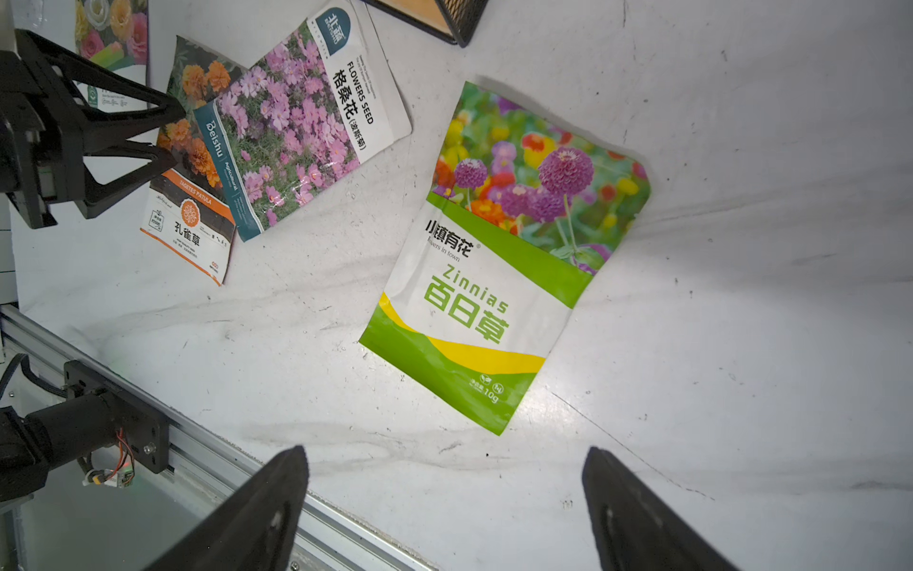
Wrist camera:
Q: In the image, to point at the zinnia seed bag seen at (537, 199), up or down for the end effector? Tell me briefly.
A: Up, in the image.
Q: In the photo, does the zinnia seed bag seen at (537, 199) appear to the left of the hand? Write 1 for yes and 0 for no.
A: 0
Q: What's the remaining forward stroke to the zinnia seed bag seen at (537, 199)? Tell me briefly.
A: 13.2cm forward.
